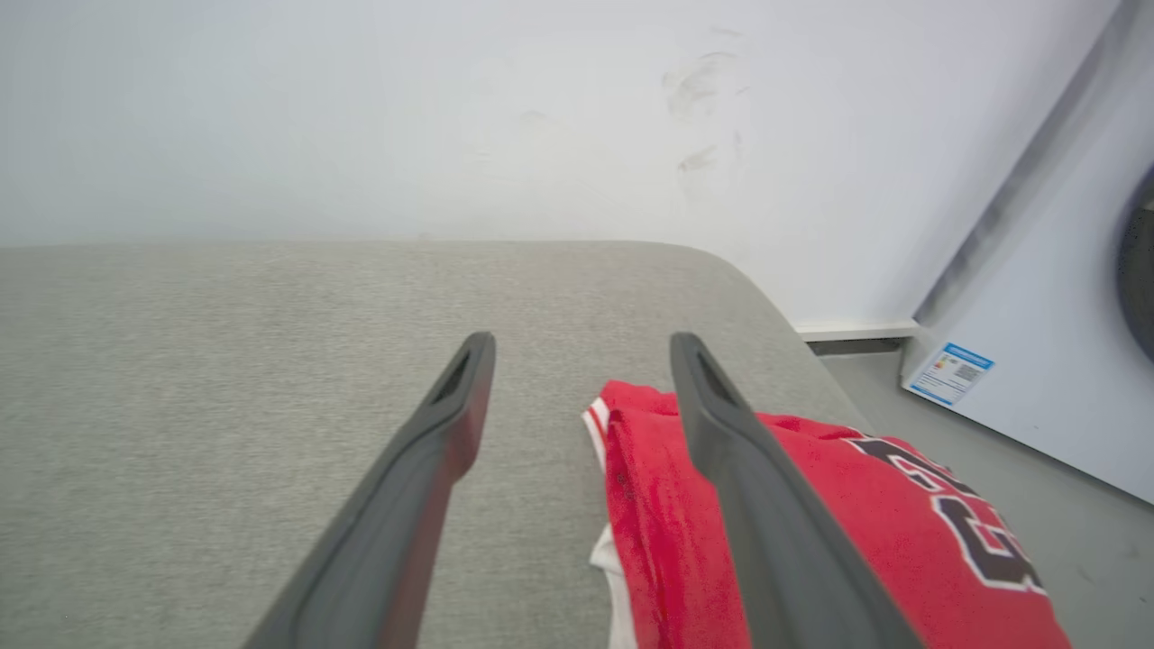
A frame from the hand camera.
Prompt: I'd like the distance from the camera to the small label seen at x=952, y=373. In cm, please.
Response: around 72.5 cm

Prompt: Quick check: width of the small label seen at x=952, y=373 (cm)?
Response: around 10.7 cm

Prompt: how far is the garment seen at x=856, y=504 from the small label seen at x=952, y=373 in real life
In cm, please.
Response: around 74.3 cm

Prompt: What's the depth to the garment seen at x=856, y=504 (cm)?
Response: around 19.1 cm

